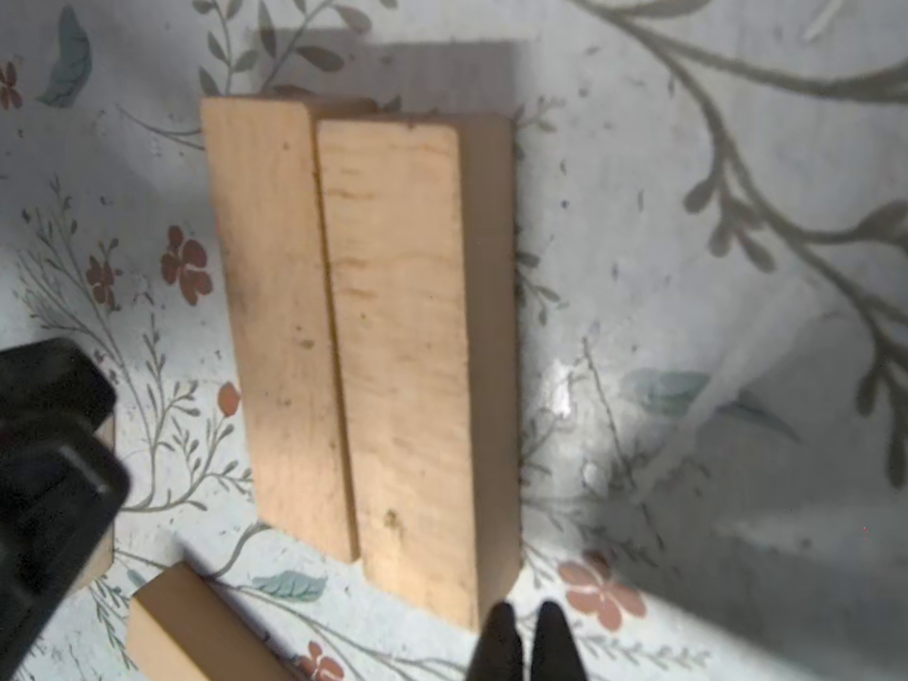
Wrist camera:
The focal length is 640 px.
<question>How much should the end effector move right or left, up or down, and forward or back to get to the light-tan rectangular wooden brick at pixel [417, 180]? Report lengths in cm. Roughly is fine. Number only. Use signs: + is right and down and forward.</question>
<answer>[-1, -6, 2]</answer>
